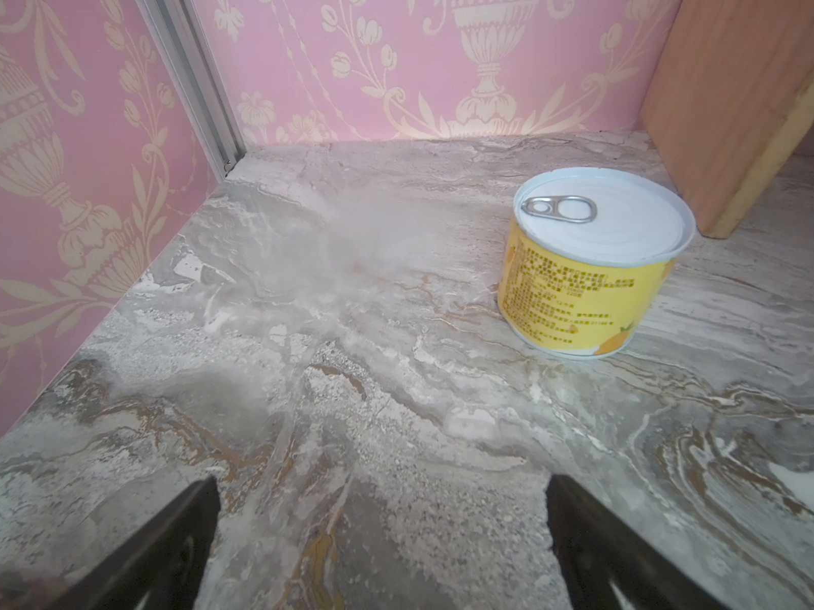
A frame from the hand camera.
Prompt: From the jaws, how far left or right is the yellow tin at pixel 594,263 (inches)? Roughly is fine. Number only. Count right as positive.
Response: 3

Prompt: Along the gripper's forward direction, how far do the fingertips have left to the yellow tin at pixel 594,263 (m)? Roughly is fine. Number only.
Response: 0.07

